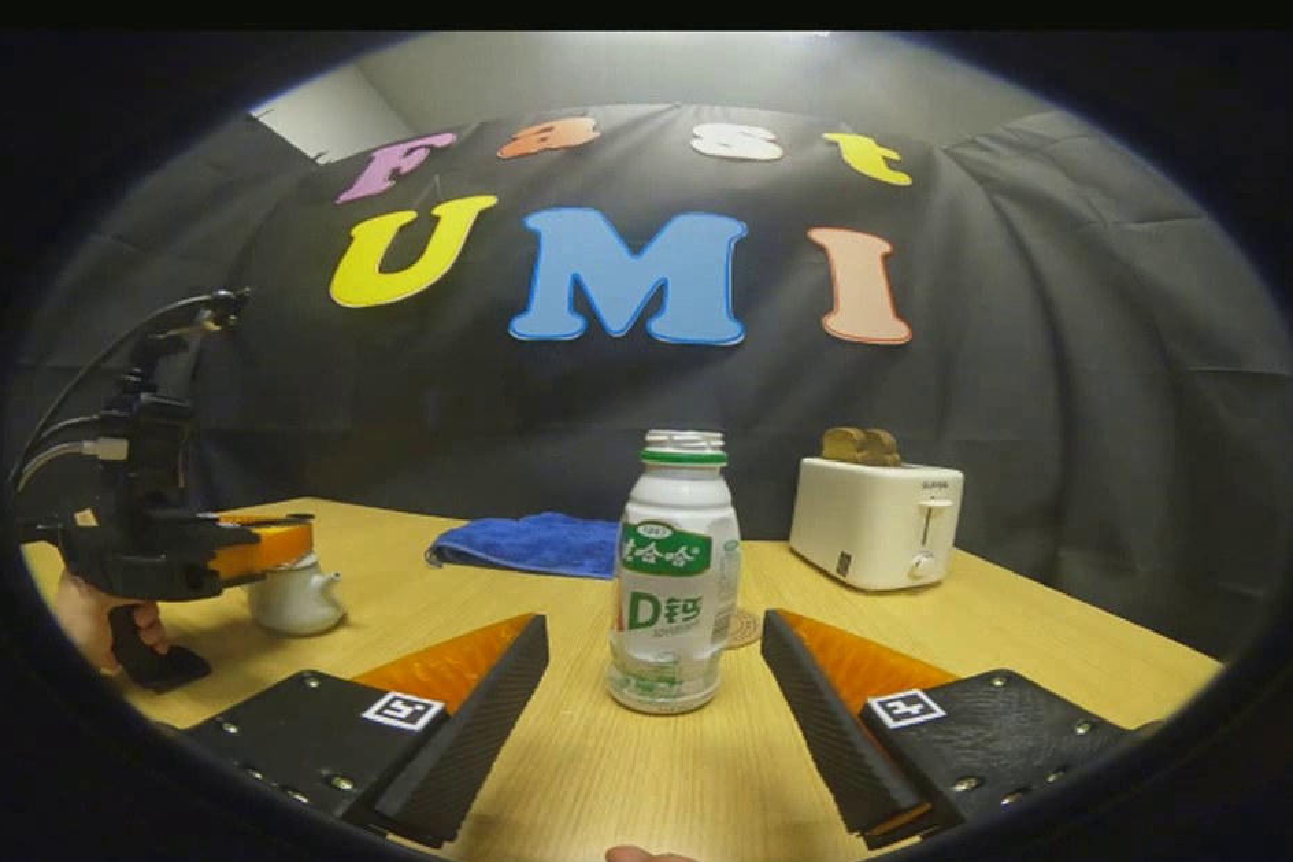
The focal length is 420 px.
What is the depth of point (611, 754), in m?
0.165
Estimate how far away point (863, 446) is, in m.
0.465
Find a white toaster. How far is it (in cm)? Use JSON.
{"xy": [874, 510], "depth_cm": 36.7}
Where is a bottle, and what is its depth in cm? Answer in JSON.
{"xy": [678, 551], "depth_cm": 18.1}
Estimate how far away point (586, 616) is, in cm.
34.3
